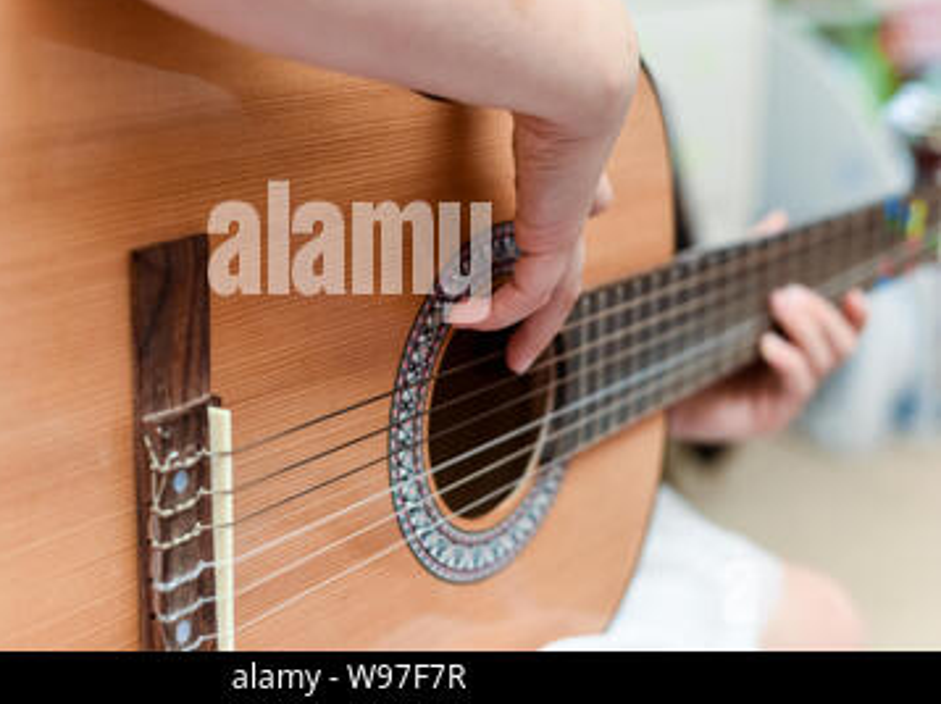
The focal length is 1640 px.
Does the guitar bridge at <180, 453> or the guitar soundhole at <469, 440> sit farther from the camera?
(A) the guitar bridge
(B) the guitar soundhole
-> B
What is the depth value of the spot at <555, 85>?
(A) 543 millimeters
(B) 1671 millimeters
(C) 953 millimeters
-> A
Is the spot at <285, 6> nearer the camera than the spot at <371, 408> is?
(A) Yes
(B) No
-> A
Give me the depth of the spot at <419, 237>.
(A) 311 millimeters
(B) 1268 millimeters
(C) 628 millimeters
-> C
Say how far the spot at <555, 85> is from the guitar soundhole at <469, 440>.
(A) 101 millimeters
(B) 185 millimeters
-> B
